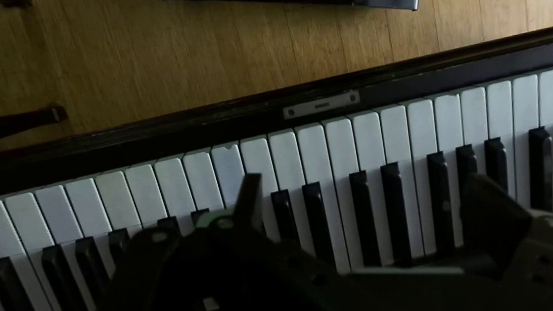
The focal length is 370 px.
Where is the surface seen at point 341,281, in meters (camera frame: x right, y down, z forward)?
(0.015, 0.029, 0.084)

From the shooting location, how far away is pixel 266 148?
1.001 feet

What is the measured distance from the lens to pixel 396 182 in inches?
12.26

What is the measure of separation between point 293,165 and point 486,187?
0.183 meters

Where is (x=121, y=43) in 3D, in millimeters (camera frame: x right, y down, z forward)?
(-420, -306, 1016)

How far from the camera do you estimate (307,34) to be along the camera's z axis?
103.1 centimetres

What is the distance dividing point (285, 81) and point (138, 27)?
1.389ft

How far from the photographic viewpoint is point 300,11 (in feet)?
3.320

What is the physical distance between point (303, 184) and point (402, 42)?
87.8 centimetres

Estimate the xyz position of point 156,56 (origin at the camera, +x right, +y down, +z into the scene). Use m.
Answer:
(-0.329, -0.274, 1.029)

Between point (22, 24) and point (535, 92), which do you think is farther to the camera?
point (22, 24)

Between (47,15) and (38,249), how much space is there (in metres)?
0.908

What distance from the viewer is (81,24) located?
3.280 feet

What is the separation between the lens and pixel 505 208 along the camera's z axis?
12.6 centimetres

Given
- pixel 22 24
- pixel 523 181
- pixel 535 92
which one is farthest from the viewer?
pixel 22 24

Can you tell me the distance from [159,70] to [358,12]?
1.892 ft

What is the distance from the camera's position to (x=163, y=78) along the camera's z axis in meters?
1.046

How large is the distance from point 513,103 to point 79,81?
1051mm

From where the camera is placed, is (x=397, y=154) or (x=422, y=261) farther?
(x=422, y=261)

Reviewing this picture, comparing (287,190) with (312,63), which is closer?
(287,190)

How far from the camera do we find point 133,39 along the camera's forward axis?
1015mm

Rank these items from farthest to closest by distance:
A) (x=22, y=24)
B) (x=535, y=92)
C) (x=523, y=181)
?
(x=22, y=24) > (x=523, y=181) > (x=535, y=92)

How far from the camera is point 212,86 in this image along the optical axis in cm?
105.9
